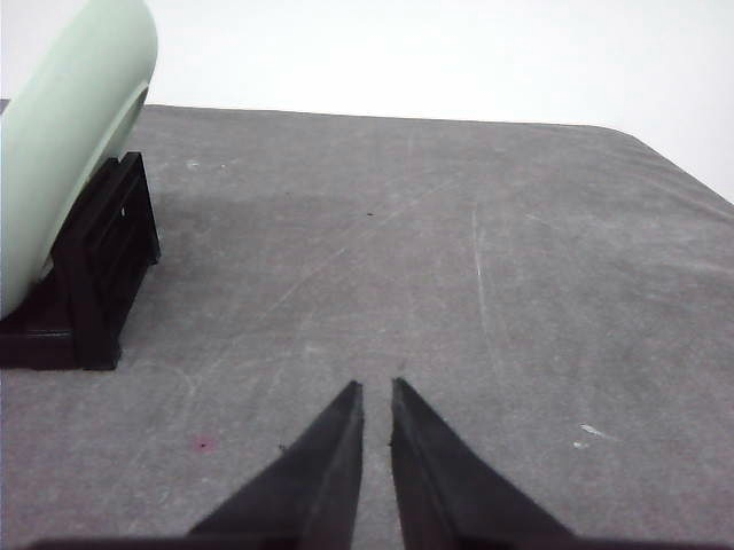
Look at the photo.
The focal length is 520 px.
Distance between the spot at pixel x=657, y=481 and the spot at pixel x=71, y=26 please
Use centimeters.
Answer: 32.1cm
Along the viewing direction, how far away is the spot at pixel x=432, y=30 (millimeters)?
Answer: 641mm
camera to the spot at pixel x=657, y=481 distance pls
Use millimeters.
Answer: 246mm
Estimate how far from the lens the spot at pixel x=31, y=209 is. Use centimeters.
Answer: 20.4cm
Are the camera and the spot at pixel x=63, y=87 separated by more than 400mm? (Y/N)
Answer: N
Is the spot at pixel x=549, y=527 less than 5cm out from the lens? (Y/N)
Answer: N
